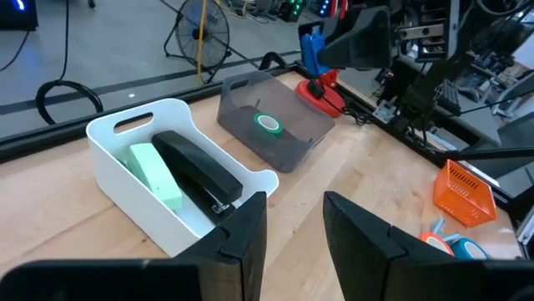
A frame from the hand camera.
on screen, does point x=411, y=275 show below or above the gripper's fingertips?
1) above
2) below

2) below

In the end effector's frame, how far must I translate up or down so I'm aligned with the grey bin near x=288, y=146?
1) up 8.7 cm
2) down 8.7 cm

2) down 8.7 cm

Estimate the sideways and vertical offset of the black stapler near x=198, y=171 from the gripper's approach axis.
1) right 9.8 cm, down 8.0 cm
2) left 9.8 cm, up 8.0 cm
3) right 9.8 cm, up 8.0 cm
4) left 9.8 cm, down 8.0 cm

4) left 9.8 cm, down 8.0 cm

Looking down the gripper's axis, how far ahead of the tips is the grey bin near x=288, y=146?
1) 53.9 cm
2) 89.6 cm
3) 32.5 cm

3) 32.5 cm

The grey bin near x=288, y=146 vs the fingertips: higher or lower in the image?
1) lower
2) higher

2) higher

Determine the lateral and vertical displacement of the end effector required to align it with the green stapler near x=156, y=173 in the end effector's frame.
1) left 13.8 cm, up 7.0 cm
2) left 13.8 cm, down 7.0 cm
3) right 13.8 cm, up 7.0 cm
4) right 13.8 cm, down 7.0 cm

2) left 13.8 cm, down 7.0 cm

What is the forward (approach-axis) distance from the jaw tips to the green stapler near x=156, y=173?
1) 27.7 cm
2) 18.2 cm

2) 18.2 cm

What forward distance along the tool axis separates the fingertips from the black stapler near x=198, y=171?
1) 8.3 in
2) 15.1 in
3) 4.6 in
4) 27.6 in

1) 8.3 in

